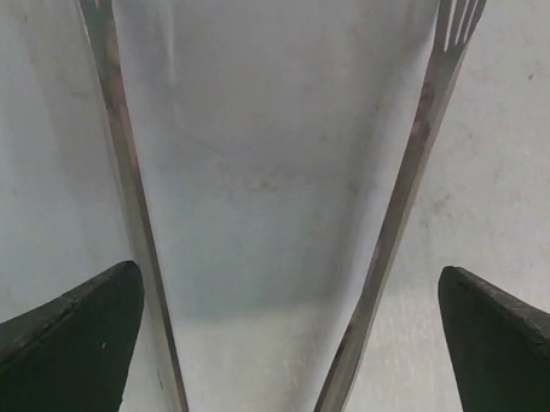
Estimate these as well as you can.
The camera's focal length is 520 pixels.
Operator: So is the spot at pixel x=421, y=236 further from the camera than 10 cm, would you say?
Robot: Yes
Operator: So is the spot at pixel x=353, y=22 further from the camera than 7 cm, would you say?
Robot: Yes
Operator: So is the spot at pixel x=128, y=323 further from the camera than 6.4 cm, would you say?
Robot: Yes
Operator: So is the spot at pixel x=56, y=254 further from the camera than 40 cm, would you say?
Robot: No
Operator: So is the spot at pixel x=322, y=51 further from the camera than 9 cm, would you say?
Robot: Yes
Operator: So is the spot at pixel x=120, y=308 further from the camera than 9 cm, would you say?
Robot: Yes
